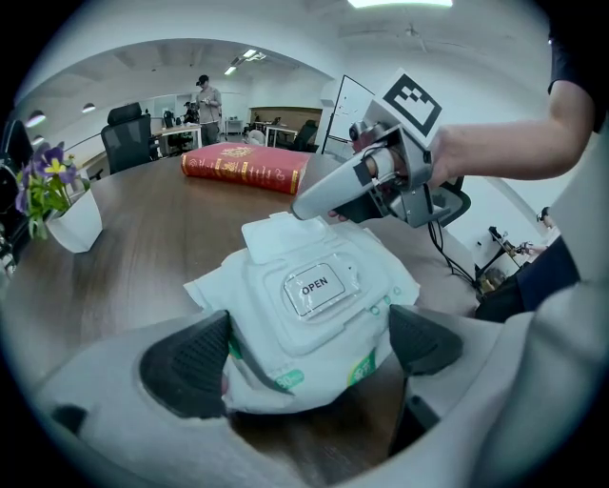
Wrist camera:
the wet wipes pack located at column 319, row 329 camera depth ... 8.1 centimeters
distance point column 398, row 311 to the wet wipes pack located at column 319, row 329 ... 6.6 centimeters
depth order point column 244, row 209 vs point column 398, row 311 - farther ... point column 244, row 209
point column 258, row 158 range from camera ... 26.9 centimeters
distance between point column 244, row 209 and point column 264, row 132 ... 438.9 centimeters
